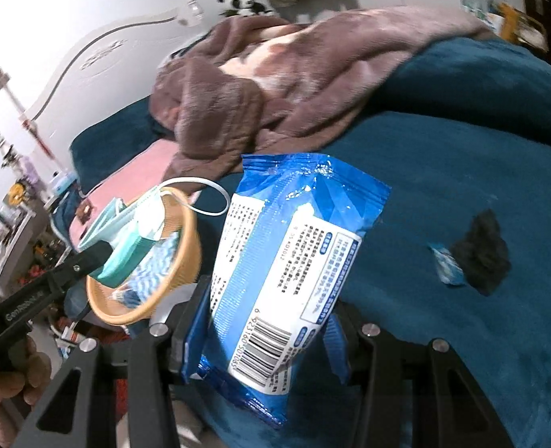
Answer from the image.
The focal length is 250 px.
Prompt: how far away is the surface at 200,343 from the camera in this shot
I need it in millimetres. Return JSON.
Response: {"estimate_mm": 82}

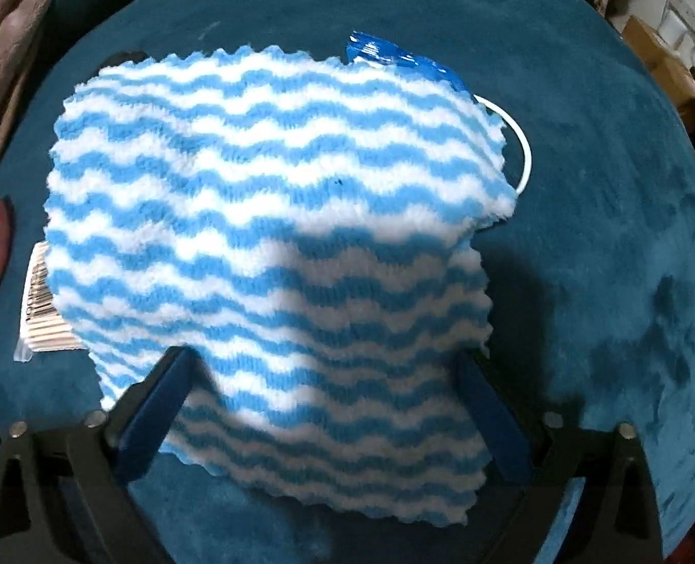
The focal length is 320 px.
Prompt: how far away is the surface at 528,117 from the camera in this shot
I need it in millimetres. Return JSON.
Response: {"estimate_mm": 128}

